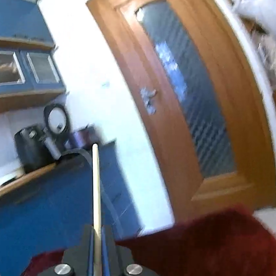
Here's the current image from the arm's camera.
is the surface at (35, 76) behind the surface at (76, 73) depth-wise
True or false? False.
is the surface at (178, 193) behind the surface at (258, 136) depth-wise
True or false? True.
Calculate the distance from the surface at (159, 34) to the surface at (35, 76). Report lengths in metres. It's about 0.92 m.
What's the length of the vector from the surface at (258, 136) to the surface at (76, 73) in metres? 1.41 m or so.
how far away is the surface at (159, 34) from the camera in this shot
Report lengths in metres. Its depth is about 1.26 m.
Is the surface at (171, 186) less than 2 m from the camera? True or false? True.
the depth at the surface at (136, 95) in metres? 1.39 m or so.
